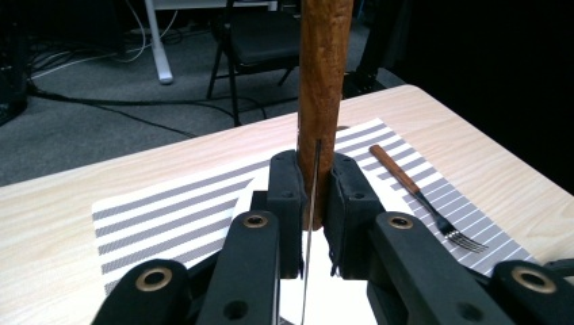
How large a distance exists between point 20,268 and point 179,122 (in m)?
1.179

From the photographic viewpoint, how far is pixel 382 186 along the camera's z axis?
0.365 m

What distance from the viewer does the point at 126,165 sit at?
38.9cm

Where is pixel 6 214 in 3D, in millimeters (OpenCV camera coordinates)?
(-313, 58, 325)

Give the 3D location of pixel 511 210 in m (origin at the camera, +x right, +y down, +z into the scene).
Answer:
(0.311, 0.067, 0.405)

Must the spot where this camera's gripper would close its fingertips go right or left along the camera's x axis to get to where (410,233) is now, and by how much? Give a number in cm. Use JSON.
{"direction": "right", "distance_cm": 1.9}

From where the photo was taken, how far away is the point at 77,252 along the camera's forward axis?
304mm

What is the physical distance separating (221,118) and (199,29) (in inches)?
40.82

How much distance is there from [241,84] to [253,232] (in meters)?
1.662

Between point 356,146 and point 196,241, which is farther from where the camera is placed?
point 356,146

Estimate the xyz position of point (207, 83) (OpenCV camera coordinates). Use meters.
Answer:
(-0.444, -0.445, 1.644)

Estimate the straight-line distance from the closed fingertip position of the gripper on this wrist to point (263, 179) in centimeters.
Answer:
24.2

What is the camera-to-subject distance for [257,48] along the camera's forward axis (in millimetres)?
1091

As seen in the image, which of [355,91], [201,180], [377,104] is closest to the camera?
[201,180]

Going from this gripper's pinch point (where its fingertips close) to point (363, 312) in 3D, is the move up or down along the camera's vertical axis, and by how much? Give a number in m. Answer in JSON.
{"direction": "down", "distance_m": 0.128}

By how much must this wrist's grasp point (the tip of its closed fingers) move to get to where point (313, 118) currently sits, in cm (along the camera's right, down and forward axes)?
(-0.2, -2.0, -3.1)

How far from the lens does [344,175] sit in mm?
91

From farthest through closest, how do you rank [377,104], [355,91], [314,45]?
[355,91] → [377,104] → [314,45]

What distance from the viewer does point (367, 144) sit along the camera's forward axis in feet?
1.534

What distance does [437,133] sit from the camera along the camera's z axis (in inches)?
20.05

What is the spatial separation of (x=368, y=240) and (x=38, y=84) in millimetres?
1963

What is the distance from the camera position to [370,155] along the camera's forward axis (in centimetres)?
45.2

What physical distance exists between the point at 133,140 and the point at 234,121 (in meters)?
0.469

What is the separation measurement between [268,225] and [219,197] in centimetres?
31.2

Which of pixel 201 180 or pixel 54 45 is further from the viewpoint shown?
pixel 54 45

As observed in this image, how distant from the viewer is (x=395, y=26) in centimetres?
143.1

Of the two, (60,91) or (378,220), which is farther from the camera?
(60,91)
